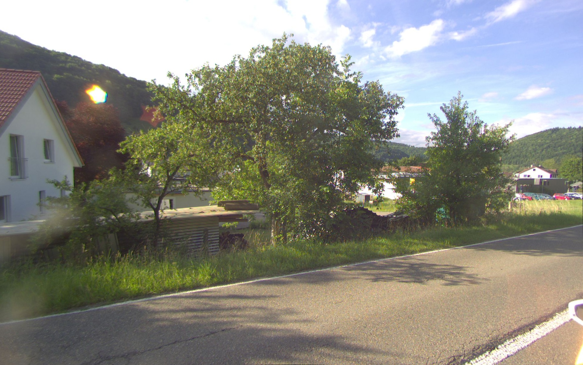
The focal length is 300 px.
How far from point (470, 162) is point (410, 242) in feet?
24.2

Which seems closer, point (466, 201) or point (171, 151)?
point (171, 151)

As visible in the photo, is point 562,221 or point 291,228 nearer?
point 291,228

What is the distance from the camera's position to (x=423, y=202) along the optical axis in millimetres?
11725

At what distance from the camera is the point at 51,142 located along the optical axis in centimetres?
1823

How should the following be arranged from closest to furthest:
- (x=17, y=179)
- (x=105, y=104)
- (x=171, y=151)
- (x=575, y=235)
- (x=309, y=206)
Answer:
(x=171, y=151)
(x=309, y=206)
(x=575, y=235)
(x=17, y=179)
(x=105, y=104)

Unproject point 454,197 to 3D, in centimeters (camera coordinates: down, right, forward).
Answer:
(52, 676, 1257)

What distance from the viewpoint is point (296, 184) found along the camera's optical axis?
8.81m

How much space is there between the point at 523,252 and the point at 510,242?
4.68ft

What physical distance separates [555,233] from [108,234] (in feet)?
42.0

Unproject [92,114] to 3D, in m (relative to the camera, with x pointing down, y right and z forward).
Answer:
(-6.31, -18.89, 28.01)

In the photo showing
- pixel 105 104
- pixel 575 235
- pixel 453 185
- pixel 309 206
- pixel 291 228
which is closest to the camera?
pixel 291 228

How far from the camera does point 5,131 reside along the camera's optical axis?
14.4m

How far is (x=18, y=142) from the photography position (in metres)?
15.5

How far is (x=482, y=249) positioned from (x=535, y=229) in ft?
16.9

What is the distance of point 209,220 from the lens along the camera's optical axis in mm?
8160

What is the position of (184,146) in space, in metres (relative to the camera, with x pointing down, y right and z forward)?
(-0.78, -2.33, 6.40)

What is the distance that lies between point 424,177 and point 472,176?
219cm

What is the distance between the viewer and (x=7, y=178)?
14.6m

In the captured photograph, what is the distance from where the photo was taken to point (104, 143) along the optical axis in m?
26.4

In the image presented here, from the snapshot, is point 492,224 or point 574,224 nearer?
point 492,224

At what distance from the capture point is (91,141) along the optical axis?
85.1 feet

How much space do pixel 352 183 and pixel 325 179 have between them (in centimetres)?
107
